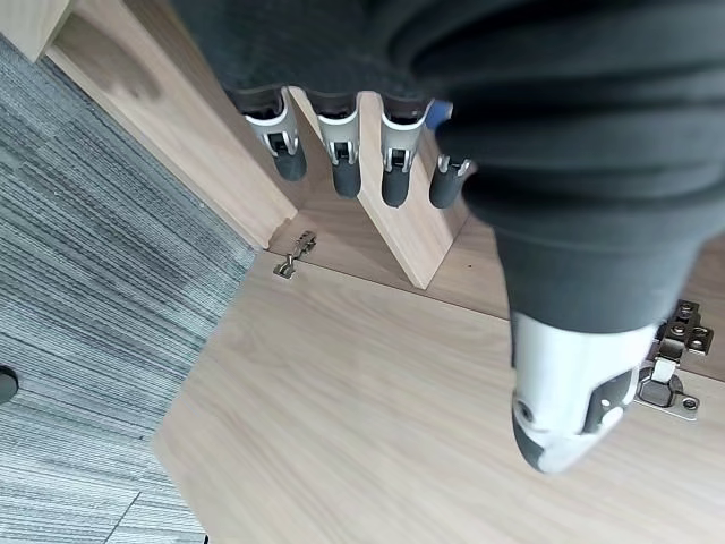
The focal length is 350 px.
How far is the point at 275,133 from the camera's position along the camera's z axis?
132 millimetres

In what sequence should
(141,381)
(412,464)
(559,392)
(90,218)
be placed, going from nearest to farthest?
(559,392) → (412,464) → (90,218) → (141,381)

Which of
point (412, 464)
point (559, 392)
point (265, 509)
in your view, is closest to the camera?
point (559, 392)

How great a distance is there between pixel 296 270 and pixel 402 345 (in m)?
0.266

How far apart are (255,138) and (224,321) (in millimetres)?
337

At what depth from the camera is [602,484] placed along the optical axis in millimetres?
289

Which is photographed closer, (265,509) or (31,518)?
(265,509)

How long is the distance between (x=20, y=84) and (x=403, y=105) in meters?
0.606

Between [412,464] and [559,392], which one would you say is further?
[412,464]

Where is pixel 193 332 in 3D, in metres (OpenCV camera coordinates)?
(-0.346, 0.083, 0.692)

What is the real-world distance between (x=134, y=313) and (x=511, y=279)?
2.294 feet

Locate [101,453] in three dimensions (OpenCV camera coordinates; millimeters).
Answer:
(-475, 291, 625)

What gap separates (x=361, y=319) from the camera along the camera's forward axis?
495 mm

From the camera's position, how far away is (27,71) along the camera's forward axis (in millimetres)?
453

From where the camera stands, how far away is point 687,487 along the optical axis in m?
0.262

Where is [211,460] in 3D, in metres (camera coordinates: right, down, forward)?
(-0.242, 0.261, 0.541)

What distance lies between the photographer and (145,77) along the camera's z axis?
1.635ft

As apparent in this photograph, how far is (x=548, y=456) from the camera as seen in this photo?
0.240 ft

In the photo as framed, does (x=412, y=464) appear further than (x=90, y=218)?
No

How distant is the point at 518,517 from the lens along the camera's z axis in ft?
1.020

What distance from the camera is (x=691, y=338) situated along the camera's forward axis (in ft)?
0.982

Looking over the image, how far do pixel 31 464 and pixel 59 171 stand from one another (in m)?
0.457

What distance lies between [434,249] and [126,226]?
0.496 metres
